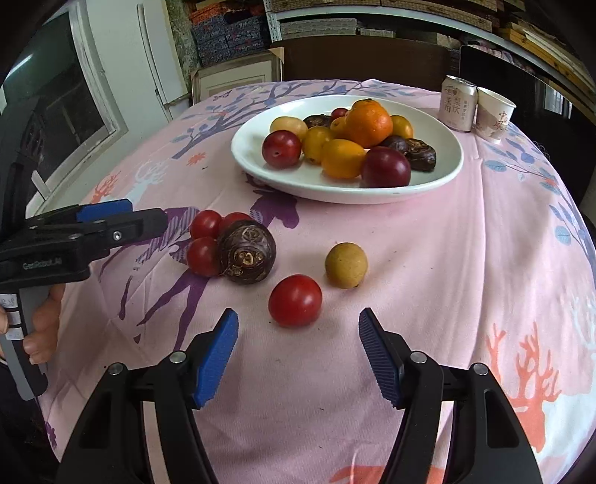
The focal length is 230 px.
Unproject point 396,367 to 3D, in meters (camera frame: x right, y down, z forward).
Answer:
(0.035, 0.041, 0.070)

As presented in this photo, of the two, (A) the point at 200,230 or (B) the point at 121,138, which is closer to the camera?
(A) the point at 200,230

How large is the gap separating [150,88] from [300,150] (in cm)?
142.2

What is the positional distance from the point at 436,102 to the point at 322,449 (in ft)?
1.850

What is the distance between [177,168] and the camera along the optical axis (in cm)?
28.4

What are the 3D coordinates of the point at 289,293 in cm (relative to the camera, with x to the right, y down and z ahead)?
(-0.5, 2.1, 12.4)

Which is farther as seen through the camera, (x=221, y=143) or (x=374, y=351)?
(x=221, y=143)

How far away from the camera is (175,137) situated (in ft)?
1.219

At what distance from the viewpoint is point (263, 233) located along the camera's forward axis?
0.146 metres

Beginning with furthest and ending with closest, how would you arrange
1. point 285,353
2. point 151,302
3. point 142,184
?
point 142,184 → point 151,302 → point 285,353

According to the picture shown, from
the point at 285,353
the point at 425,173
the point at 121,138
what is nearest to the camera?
the point at 285,353

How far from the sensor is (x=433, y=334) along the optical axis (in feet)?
0.385

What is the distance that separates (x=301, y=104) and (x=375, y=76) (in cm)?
87.4

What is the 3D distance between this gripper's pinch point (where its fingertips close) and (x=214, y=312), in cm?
6.4

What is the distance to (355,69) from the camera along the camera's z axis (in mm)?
809

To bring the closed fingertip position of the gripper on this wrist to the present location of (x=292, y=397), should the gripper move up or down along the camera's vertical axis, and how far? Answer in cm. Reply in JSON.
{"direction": "down", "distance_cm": 4.3}

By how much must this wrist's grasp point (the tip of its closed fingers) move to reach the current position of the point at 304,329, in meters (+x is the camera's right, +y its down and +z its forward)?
(0.002, 0.009, 0.005)

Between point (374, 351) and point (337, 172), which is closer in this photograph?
point (374, 351)

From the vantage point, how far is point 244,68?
92.9cm

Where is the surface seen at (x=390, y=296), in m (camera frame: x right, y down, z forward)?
(0.059, 0.028, 0.138)

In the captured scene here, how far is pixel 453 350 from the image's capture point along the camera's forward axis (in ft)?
0.354

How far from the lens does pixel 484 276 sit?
0.131 meters

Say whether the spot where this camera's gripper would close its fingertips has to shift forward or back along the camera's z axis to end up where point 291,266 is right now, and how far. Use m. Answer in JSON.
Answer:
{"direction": "forward", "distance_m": 0.033}

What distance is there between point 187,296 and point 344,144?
0.177 meters

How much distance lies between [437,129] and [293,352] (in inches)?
11.38

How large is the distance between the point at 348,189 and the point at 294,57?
1197mm

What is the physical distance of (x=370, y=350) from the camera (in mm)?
97
